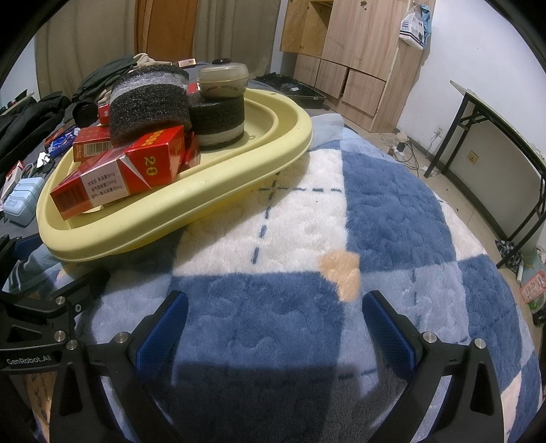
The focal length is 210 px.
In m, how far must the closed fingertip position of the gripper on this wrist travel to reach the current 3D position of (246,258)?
0.03

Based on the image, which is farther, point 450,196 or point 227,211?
point 450,196

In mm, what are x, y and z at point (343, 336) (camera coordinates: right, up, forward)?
(40, -59, 106)

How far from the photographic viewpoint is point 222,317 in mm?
111

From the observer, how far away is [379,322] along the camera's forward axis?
3.46 inches

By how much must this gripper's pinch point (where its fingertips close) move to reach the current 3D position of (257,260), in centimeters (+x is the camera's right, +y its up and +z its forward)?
(-1.2, 2.0, 0.4)

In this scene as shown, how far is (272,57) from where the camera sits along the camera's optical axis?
1.45m

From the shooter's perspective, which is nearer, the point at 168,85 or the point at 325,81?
the point at 168,85

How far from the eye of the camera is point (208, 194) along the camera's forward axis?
12.3 centimetres

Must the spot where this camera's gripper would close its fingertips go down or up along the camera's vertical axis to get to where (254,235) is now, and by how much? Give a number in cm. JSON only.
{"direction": "up", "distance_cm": 3.6}

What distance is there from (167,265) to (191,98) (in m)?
0.17

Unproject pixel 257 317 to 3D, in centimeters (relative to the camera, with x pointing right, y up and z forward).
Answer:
(-1.0, -4.7, 11.3)

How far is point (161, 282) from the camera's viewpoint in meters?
0.12

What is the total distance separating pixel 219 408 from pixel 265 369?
0.115ft

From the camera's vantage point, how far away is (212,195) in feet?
0.41

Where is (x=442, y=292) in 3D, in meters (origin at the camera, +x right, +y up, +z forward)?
(0.135, -0.047, 0.123)

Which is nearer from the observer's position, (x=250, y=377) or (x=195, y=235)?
(x=250, y=377)

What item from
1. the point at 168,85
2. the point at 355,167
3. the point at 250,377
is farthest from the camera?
the point at 355,167

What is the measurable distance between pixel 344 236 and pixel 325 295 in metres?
0.05

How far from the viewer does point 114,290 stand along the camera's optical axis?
0.11m

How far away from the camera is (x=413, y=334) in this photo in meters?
0.07

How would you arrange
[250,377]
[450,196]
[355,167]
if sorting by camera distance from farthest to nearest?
1. [450,196]
2. [355,167]
3. [250,377]

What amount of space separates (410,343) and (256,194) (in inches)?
5.79

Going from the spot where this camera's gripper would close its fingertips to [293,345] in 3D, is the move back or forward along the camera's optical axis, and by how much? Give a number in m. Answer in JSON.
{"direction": "back", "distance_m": 0.026}

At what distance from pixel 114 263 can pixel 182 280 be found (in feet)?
0.19

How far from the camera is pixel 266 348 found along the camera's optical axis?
0.336 feet

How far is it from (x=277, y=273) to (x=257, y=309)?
0.087ft
